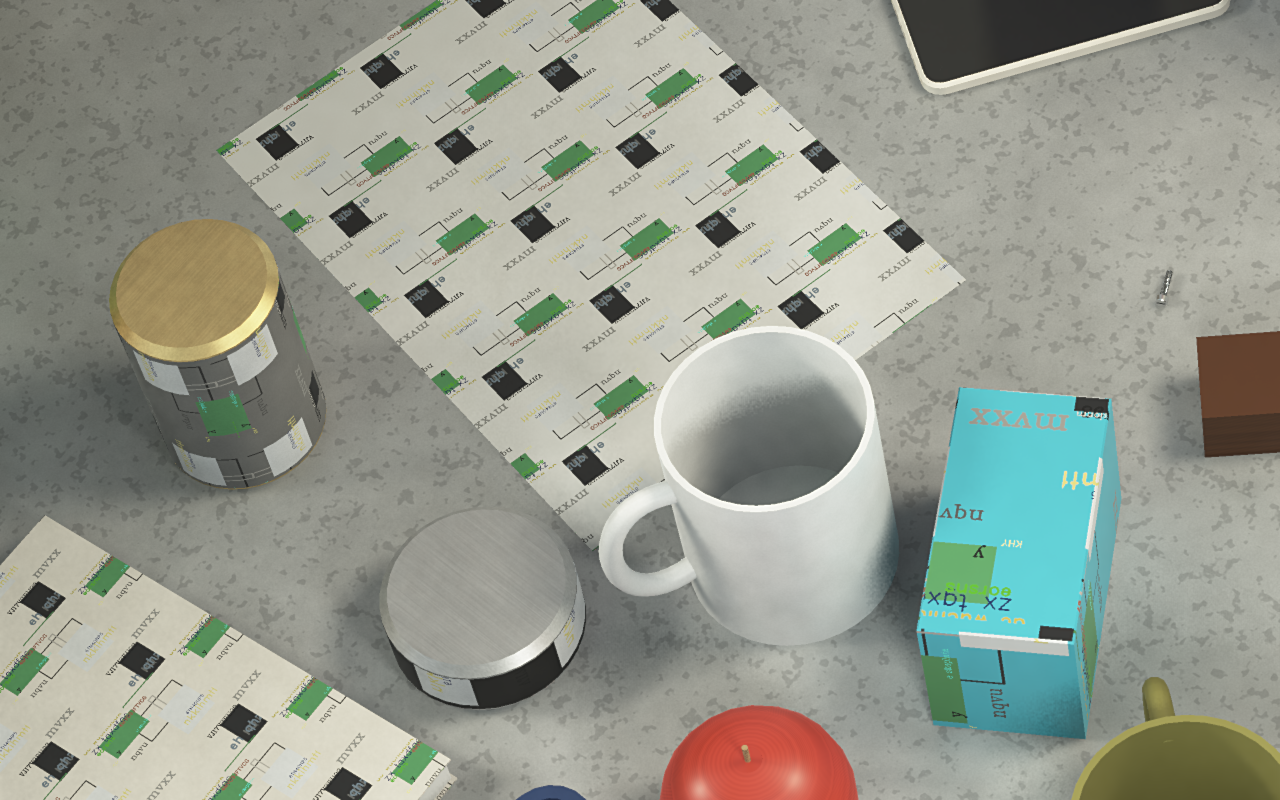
- How far does the spot at pixel 477,292 lie from the point of view of this shot, in metres?
- 2.00 m.
- Camera distance of the mug at 1181,758, in metres?
- 1.75 m.
- At what distance from the camera does the can at 218,353 appear, in metres?
- 1.87 m.
- Distance from the can at 218,353 to the bolt at 1163,297, in metres?
- 0.41 m.
